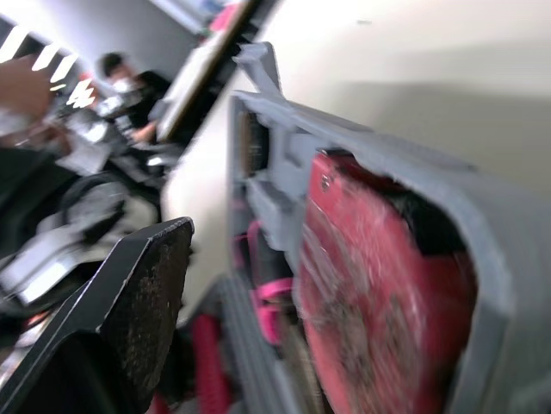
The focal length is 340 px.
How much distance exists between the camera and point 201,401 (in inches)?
7.98

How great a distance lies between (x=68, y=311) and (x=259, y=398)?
5.14 inches

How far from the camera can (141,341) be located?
65 millimetres

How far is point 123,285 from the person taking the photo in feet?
0.199

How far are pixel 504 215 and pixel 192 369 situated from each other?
22.1cm

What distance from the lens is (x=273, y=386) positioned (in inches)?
6.14

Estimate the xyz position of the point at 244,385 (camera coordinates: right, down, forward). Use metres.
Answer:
(-0.015, 0.095, 0.176)

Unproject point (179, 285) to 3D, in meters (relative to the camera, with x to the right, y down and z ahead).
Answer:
(-0.024, 0.020, 0.085)

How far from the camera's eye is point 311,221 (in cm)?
10.0

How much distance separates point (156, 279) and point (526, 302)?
0.065m

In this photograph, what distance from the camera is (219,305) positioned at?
24.5cm

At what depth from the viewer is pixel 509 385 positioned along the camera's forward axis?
43 millimetres

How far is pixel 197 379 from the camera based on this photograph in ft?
0.715

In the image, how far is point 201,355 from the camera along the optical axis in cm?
22.7

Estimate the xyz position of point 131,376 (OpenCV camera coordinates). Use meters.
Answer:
(-0.026, 0.032, 0.062)

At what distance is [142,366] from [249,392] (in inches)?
4.89
